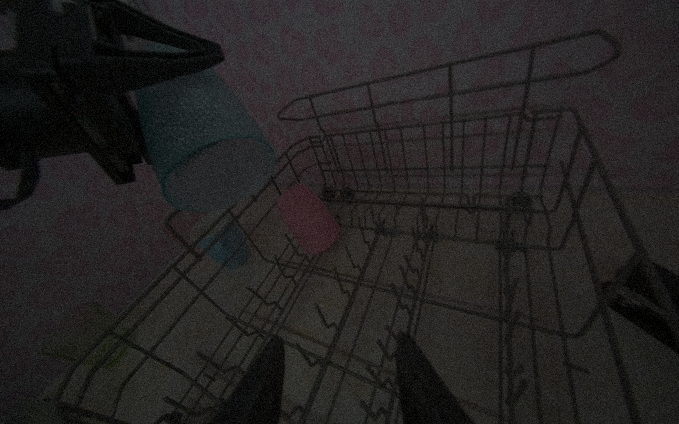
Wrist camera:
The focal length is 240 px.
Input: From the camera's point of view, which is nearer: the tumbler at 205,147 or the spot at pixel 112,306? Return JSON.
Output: {"value": "tumbler at 205,147"}
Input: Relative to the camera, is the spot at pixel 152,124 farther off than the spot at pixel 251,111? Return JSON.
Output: {"value": false}
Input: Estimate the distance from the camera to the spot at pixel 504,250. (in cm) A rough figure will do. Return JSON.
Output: {"value_cm": 33}
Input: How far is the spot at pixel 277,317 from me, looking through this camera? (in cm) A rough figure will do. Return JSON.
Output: {"value_cm": 39}
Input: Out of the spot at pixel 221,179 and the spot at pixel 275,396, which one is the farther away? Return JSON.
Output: {"value": "spot at pixel 221,179"}
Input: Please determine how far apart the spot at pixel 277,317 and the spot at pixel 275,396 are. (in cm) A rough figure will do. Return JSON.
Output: {"value_cm": 33}
